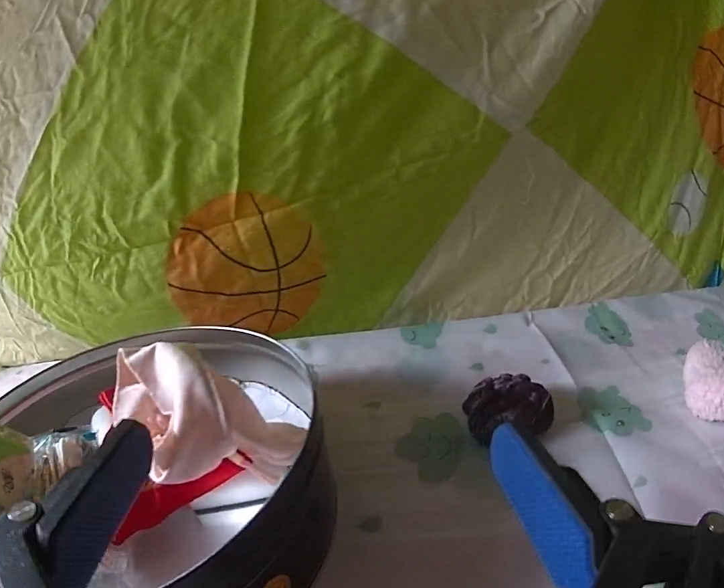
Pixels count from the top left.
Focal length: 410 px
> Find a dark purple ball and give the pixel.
x=510, y=408
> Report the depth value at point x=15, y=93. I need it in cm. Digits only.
25.9
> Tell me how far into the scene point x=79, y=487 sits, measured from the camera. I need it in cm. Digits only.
6.4
